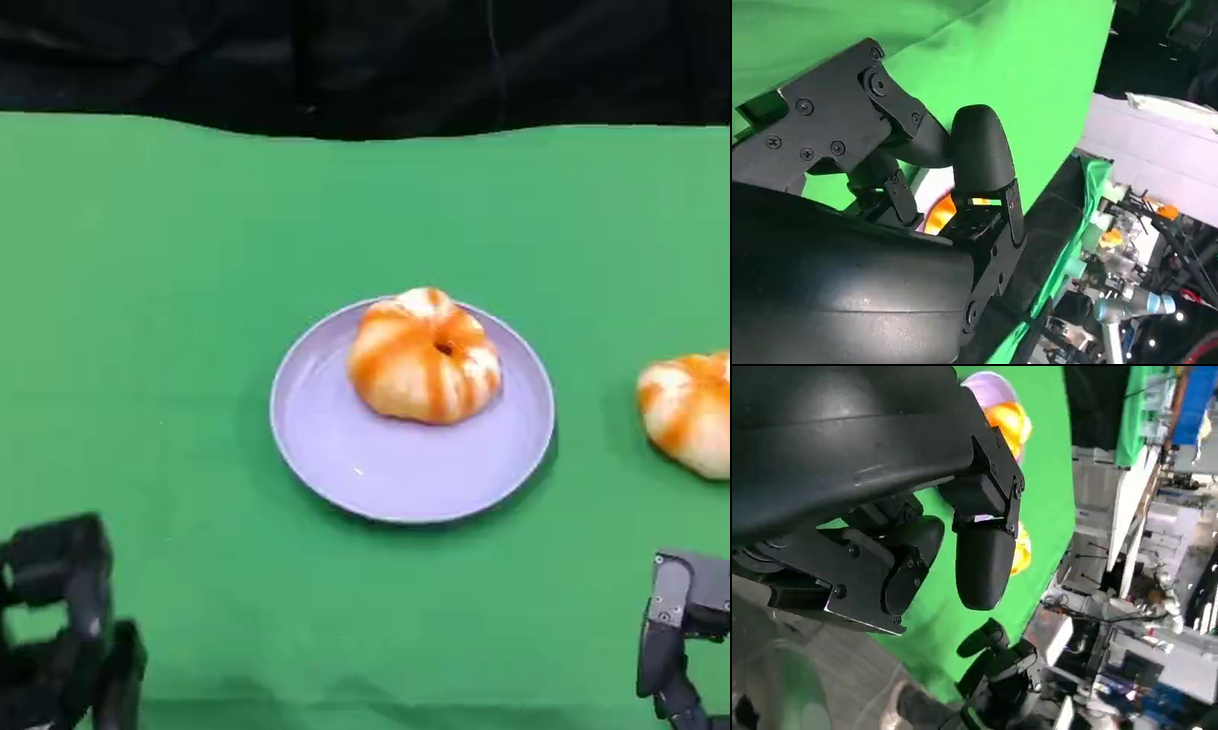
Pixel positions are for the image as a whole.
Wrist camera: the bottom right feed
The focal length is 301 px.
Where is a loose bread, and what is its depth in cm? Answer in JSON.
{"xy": [1021, 556], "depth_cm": 53.6}
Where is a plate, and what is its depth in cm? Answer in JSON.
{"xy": [987, 383], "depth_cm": 39.3}
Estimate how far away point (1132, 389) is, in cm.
86.3
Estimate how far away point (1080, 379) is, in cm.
90.5
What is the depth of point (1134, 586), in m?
2.19
